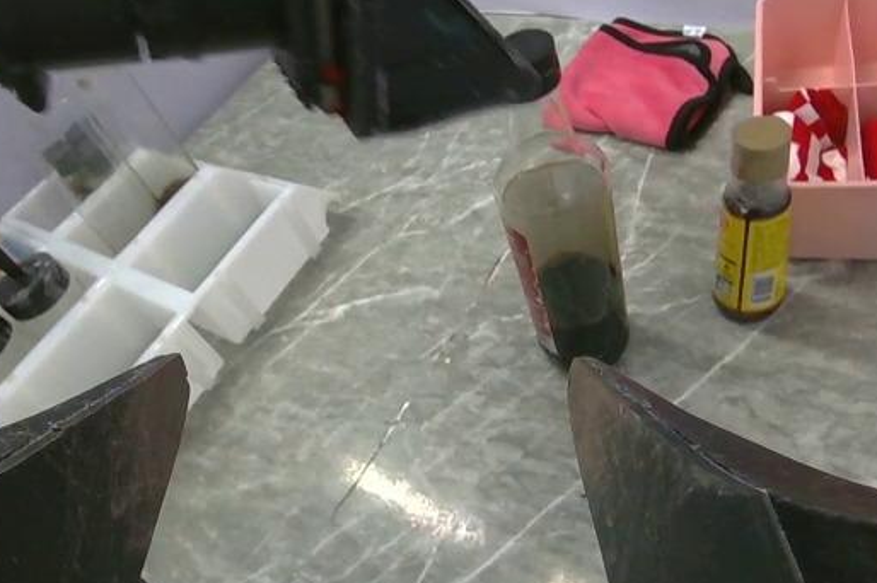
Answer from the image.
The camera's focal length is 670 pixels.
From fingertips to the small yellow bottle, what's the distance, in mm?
338 millimeters
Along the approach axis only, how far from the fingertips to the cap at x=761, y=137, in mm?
216 millimeters
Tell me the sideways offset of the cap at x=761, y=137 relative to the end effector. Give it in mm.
201 millimeters right
